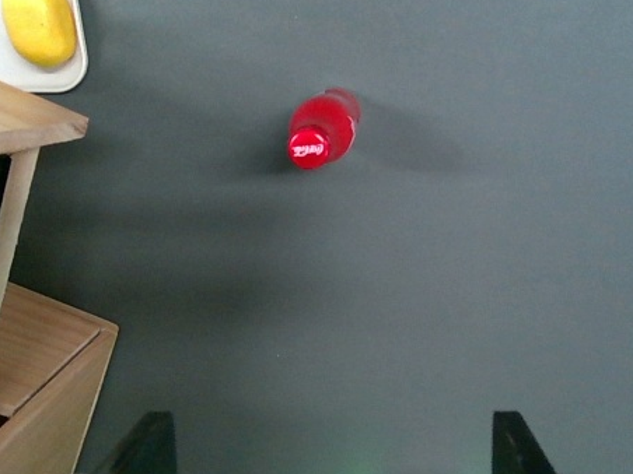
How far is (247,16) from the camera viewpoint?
513 millimetres

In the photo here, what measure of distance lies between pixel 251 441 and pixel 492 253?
1.244ft

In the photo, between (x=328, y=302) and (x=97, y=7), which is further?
(x=328, y=302)

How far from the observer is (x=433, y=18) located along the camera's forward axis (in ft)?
1.619

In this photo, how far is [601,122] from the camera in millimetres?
507

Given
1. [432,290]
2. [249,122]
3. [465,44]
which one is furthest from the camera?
[432,290]

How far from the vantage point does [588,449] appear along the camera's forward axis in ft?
2.095

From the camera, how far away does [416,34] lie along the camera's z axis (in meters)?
0.500

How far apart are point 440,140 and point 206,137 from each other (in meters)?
0.236

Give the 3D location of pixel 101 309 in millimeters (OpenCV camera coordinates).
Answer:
(-246, 84, 641)

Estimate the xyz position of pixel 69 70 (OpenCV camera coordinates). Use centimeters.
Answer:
(-23.9, -16.2, 54.4)

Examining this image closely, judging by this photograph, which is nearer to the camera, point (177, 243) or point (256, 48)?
point (256, 48)

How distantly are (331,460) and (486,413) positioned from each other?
20.5cm

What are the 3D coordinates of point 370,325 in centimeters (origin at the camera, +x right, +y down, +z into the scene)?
(6.2, 10.0, 61.0)

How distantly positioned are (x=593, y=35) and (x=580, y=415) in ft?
1.424

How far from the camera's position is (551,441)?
0.639 metres

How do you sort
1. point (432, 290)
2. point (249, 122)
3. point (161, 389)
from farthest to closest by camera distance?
point (161, 389) > point (432, 290) > point (249, 122)

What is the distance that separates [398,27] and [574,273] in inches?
12.52

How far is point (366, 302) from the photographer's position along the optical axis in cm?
60.1

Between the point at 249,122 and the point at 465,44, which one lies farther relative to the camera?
the point at 249,122

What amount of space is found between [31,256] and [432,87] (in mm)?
474

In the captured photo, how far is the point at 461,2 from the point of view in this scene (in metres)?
0.486

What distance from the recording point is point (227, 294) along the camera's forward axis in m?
0.617
